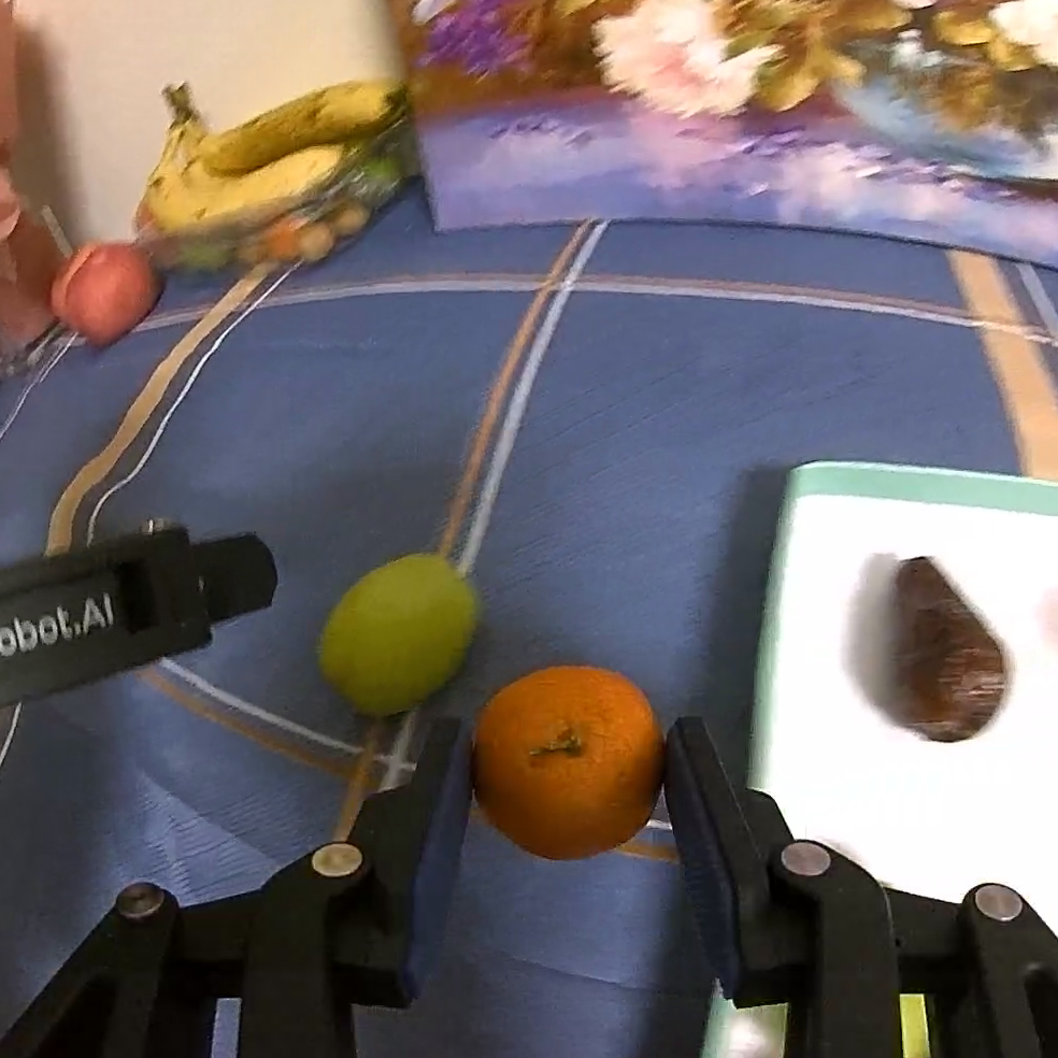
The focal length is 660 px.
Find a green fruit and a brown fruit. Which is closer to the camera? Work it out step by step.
Green fruit: at (399, 632), depth: about 17.3 cm
Brown fruit: at (942, 652), depth: about 14.3 cm
Comparison: 14.3 < 17.3
Closer: brown fruit
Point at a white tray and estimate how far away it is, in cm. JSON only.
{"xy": [1049, 490], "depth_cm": 16.0}
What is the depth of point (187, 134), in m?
0.348
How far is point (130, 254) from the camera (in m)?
0.363
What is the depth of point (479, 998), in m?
0.144
